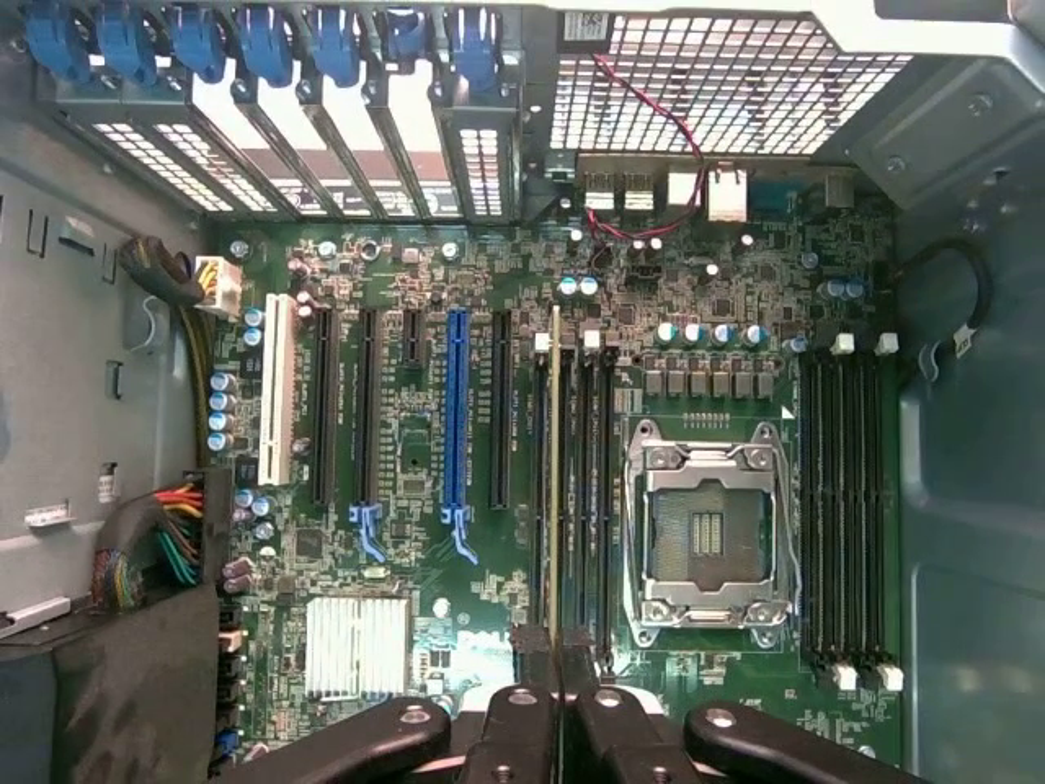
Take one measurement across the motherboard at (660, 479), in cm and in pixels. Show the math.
Physical size ≈ 30.6 cm
Edge pixels: (237, 485), (897, 476)
Apparent size = √((897 − 237)² + (485 − 476)²) = 660 px
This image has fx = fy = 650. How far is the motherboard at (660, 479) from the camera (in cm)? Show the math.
Distance from the camera = focal length × physical size ÷ apparent size = 650 × 30.6 ÷ 660 = 30.1 cm
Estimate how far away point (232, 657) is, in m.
0.290
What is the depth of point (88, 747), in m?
0.190
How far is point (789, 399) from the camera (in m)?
0.300
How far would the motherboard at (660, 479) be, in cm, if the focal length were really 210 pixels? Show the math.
Distance from the camera = focal length × physical size ÷ apparent size = 210 × 30.6 ÷ 660 = 9.7 cm
